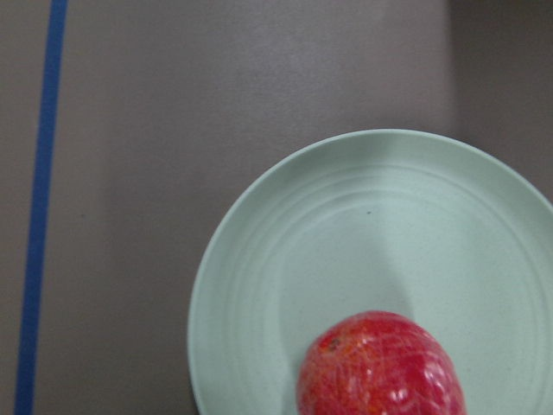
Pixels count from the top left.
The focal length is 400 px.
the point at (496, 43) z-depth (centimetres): 27.3
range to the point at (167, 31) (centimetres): 25.5
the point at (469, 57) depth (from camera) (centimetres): 27.0
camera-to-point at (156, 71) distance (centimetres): 25.1
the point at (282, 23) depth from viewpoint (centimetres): 26.3
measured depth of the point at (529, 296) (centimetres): 23.7
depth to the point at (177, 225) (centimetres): 24.0
